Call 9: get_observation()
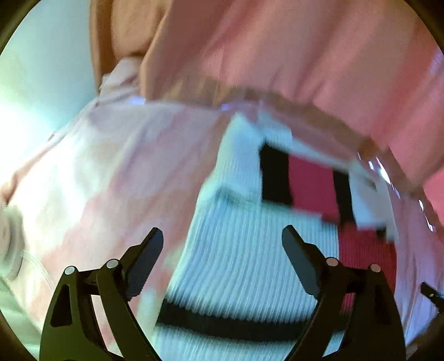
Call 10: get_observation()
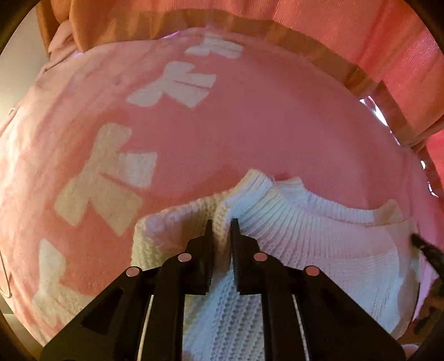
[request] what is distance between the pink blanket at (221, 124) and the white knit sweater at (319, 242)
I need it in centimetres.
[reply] 15 cm
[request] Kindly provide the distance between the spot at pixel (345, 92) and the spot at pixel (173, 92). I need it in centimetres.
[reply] 37 cm
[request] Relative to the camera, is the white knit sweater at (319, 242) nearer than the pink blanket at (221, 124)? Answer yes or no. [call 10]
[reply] yes
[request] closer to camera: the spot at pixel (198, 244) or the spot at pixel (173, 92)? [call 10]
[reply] the spot at pixel (198, 244)
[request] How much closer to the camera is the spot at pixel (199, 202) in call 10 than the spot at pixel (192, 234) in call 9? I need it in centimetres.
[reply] 6 cm
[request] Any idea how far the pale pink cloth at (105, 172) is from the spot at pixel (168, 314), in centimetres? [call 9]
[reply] 21 cm
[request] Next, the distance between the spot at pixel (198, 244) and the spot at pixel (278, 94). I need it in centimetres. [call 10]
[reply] 23 cm
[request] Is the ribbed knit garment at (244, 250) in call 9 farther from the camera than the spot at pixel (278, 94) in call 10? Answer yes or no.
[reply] no
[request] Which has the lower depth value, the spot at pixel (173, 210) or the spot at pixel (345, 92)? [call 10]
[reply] the spot at pixel (173, 210)
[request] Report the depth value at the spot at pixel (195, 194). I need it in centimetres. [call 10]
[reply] 14 cm
